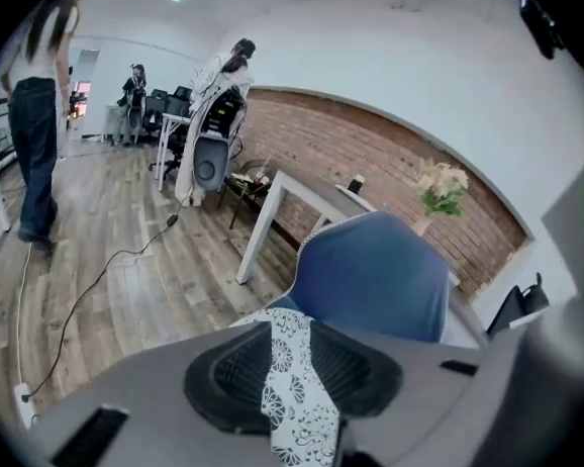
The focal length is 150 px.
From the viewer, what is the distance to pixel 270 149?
161.6 centimetres

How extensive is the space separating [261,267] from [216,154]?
100.9cm

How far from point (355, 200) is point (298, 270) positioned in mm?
553

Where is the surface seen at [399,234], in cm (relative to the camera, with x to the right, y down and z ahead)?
(28.4, -0.2, 35.7)

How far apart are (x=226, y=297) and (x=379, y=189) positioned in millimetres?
1287

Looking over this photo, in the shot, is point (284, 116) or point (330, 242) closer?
point (330, 242)

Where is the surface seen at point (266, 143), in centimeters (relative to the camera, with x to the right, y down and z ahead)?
(-29.5, -106.0, 163.7)

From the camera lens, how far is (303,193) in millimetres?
557

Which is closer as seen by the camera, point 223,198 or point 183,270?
point 183,270

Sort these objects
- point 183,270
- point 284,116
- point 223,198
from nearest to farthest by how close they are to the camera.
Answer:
point 183,270 < point 284,116 < point 223,198

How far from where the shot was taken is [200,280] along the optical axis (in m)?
0.805

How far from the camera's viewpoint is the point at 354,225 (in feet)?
1.272

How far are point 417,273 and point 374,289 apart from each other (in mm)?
124

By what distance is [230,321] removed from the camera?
69.8 centimetres

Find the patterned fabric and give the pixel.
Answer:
(292, 389)

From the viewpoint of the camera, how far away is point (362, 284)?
37.2 cm

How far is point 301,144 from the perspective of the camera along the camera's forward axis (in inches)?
54.40

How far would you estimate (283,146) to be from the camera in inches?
59.25
